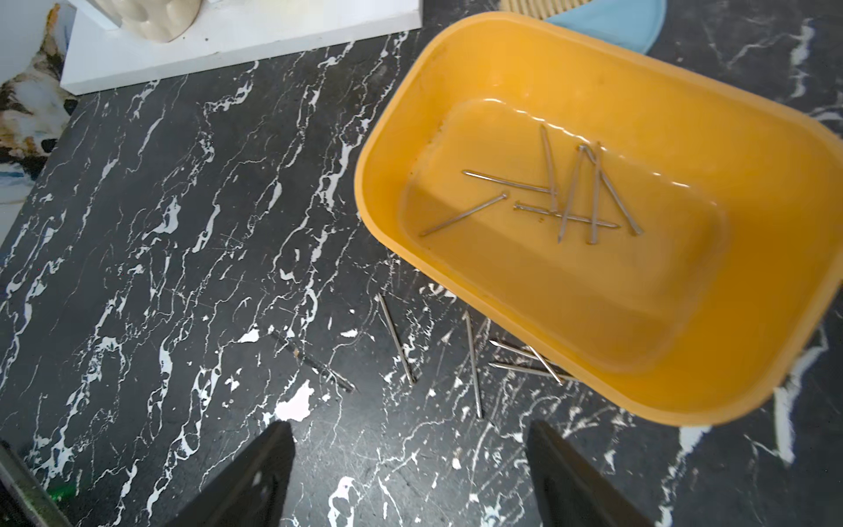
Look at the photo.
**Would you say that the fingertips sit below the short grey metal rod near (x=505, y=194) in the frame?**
yes

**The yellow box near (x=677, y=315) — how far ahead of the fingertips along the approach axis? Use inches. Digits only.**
4.0

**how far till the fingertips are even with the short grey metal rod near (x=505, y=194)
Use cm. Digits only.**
17.5

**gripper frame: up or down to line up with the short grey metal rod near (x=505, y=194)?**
up

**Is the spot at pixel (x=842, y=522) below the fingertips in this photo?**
yes

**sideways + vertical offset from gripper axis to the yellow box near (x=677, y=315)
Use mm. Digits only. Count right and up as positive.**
[178, -27]

